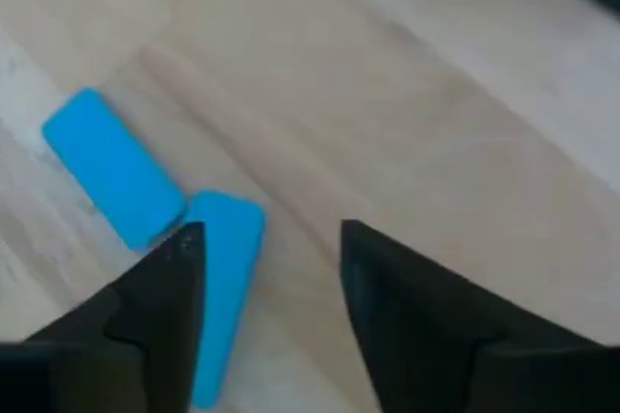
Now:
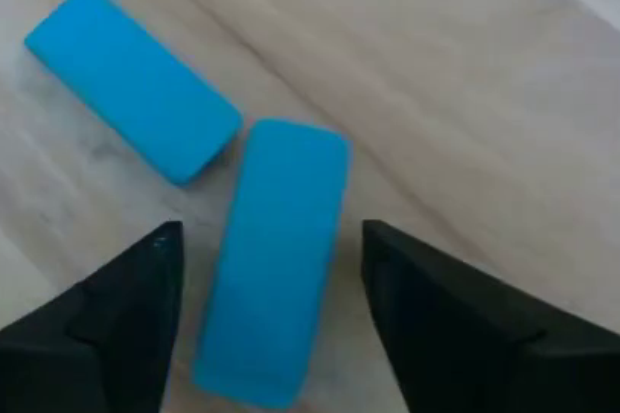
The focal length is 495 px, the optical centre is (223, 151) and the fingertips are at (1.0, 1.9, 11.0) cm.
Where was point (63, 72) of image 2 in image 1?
[65, 153]
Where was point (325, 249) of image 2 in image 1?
[242, 287]
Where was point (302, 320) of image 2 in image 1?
[219, 344]
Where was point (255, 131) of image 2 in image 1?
[195, 201]
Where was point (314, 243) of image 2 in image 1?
[232, 287]
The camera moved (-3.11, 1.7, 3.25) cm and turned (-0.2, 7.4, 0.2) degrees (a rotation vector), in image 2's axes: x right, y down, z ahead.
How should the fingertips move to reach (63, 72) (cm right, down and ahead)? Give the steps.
In image 1: (65, 153)
Lens distortion: small
Without the rotation = (65, 153) rotated by (0.2, -7.4, -0.2) degrees = (-9, 152)
Parallax in y = 152 - 72 = 80 px
Pixels from centre = 152 - 151 = 1 px
Depth = (focal length × move down - pixels from centre × move ahead) / parallax = (495 × 1.7 - 1 × 3.25) / 80 = (841.5 - 3.25) / 80 = 838.25 / 80 = 10.5 cm
Right of the camera = (x - centre x) × depth / focal length = (63 - 223) × 10.5 / 495 = -3.4 cm
Down from the camera = (y - centre y) × depth / focal length = (72 - 151) × 10.5 / 495 = -1.7 cm
From the fingertips = (right, down, depth) - fingertips = (-3.4, -1.7, 10.5) - (1.0, 1.9, 11.0) = (-4.4, -3.6, -0.5) cm
Is that point where the fingertips would close? no
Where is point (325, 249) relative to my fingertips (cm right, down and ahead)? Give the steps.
In image 1: (242, 287)
Lens distortion: small
Without the rotation = (242, 287) rotated by (0.2, -7.4, -0.2) degrees = (178, 286)
Parallax in x = 178 - 325 = -147 px
Pixels from centre = 178 - 223 = -45 px
Depth = (focal length × move right - pixels from centre × move ahead) / parallax = (495 × (-3.11) - (-45) × 3.25) / (-147) = (-1539.45 - (-146.25)) / (-147) = -1393.2 / (-147) = 9.5 cm
Right of the camera = (x - centre x) × depth / focal length = (325 - 223) × 9.5 / 495 = 2.0 cm
Down from the camera = (y - centre y) × depth / focal length = (249 - 151) × 9.5 / 495 = 1.9 cm
From the fingertips = (right, down, depth) - fingertips = (2.0, 1.9, 9.5) - (1.0, 1.9, 11.0) = (1.0, 0.0, -1.5) cm
Is that point where the fingertips would close? yes
